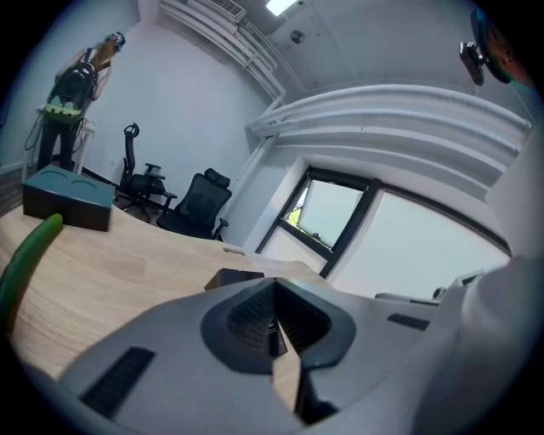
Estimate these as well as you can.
Prompt: How much farther than the dark phone @ <231, 278> is the surface at <167, 154> from the camera? Roughly is fine. Use a full sentence.
Response: The camera's distance to the surface at <167, 154> is greater than its distance to the dark phone @ <231, 278> by 1.2 m.

Prompt: Compared to the surface at <205, 266>, how much farther from the lens is the surface at <228, 152>? Roughly is fine. Use a full sentence.
Response: The depth of the surface at <228, 152> exceeds that of the surface at <205, 266> by 1.6 m.

Prompt: How much farther than the surface at <365, 262> is the surface at <175, 187> from the camera? Roughly is fine. Use a full sentence.
Response: How much farther the surface at <175, 187> is than the surface at <365, 262> from the camera: 0.8 m.

Prompt: Give me the range from the camera to the surface at <240, 186>. Roughly is fine. Use a full sentence.
Response: In this image, the depth of the surface at <240, 186> is roughly 1.9 m.

Prompt: What's the camera's distance to the surface at <308, 104>? Roughly is fine. Use a full sentence.
Response: The picture puts the surface at <308, 104> at a depth of 0.9 m.

